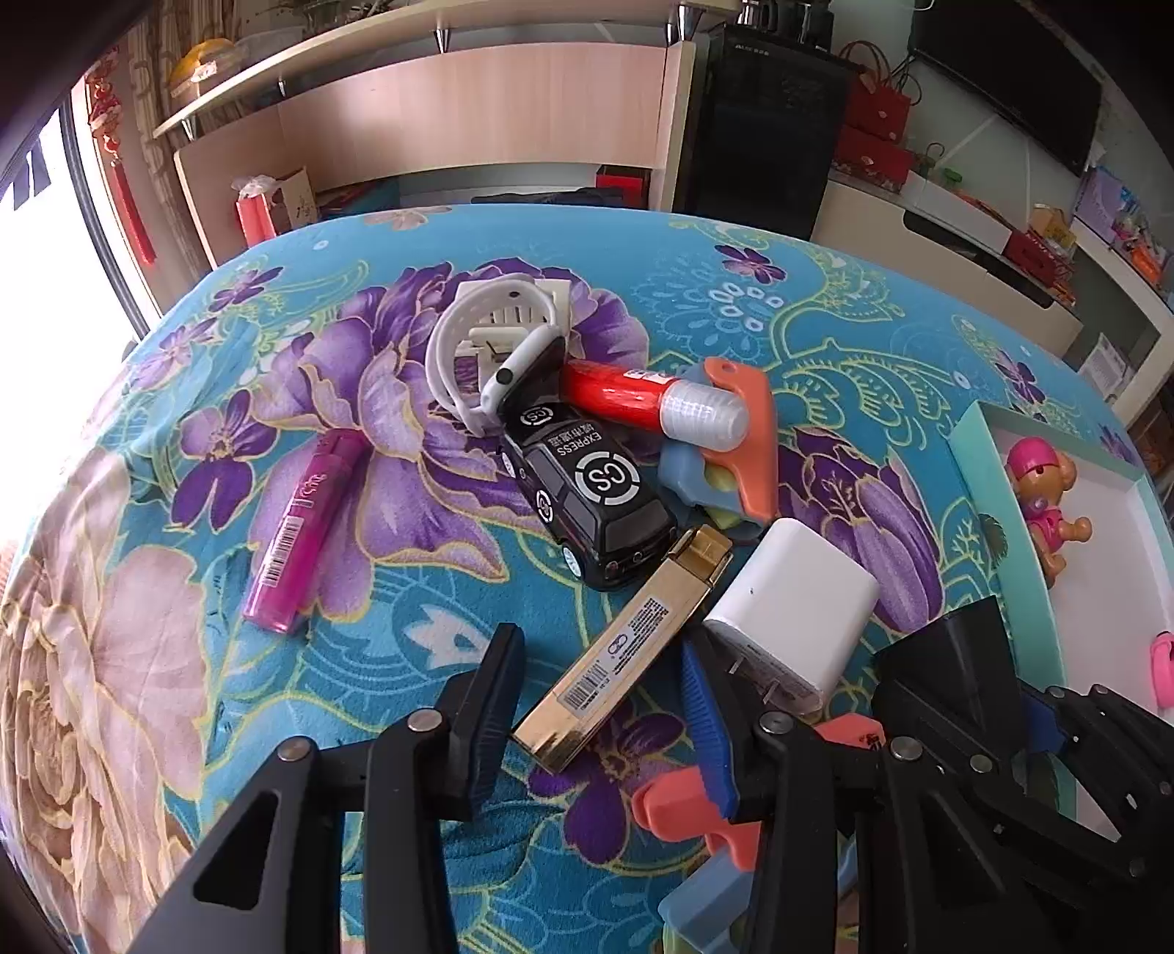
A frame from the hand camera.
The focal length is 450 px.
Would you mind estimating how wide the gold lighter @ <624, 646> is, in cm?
1.4 centimeters
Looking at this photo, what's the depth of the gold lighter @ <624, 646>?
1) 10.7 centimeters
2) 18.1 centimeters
1)
